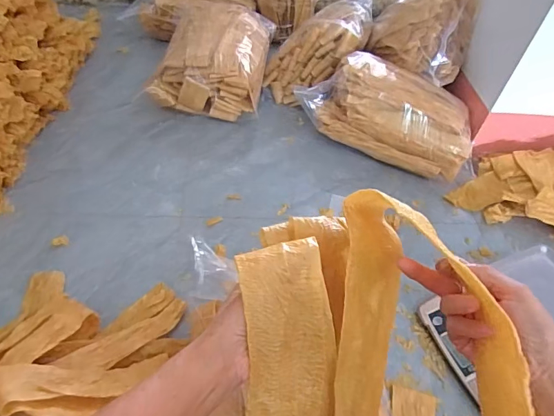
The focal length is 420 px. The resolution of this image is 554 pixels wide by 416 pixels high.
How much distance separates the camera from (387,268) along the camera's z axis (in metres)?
0.418

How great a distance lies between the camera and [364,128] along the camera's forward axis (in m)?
1.171

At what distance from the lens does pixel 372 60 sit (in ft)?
3.963

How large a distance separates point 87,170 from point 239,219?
440mm

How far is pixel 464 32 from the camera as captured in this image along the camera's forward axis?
1270 mm

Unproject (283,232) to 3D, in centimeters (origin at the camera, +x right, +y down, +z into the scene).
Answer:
(0.6, 2.5, 44.3)

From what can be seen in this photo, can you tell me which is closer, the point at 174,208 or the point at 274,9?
the point at 174,208

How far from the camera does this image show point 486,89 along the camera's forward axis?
1.207 metres

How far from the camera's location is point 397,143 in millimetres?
1153

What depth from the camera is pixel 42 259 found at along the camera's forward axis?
92.5 centimetres

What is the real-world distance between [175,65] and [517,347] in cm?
113.5

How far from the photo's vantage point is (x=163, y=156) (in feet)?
3.812

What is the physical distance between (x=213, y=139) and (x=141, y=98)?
0.806ft

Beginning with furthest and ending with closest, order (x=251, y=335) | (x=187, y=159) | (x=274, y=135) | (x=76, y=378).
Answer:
1. (x=274, y=135)
2. (x=187, y=159)
3. (x=76, y=378)
4. (x=251, y=335)

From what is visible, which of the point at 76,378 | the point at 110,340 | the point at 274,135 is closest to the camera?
the point at 76,378

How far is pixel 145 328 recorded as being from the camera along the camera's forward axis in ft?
2.686

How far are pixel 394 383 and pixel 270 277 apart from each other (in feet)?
1.900

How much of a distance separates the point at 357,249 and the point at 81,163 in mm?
975

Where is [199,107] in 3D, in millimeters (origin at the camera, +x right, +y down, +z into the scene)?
(-233, -300, 1247)

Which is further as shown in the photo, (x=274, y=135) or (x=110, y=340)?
(x=274, y=135)

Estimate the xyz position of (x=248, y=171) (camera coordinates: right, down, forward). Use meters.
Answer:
(-0.081, -0.103, 1.180)

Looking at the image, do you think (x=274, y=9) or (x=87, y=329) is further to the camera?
(x=274, y=9)

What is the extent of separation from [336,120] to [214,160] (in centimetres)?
36.0
